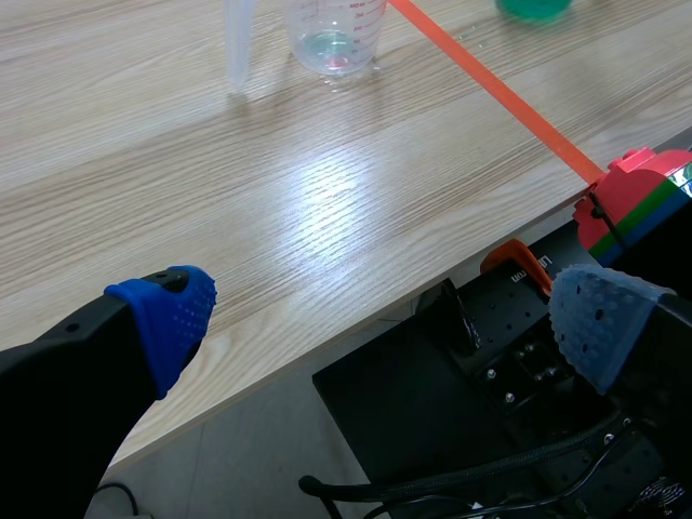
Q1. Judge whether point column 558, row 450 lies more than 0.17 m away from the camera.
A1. yes

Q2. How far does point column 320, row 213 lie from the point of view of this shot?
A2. 0.291 m

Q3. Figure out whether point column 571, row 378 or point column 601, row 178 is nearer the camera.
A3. point column 601, row 178

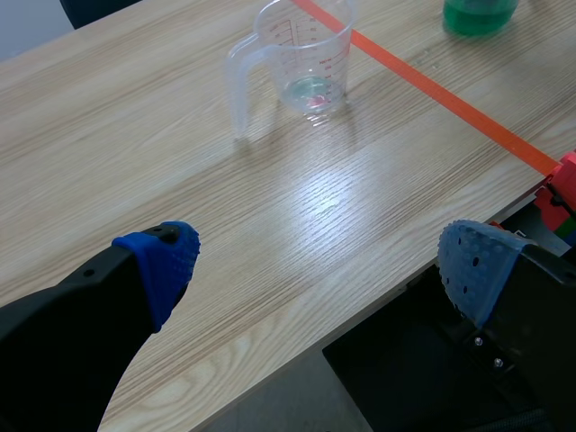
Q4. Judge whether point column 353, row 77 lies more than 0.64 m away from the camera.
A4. no

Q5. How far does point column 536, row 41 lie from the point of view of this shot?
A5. 0.384 m

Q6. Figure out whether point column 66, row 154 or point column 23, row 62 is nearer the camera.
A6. point column 66, row 154

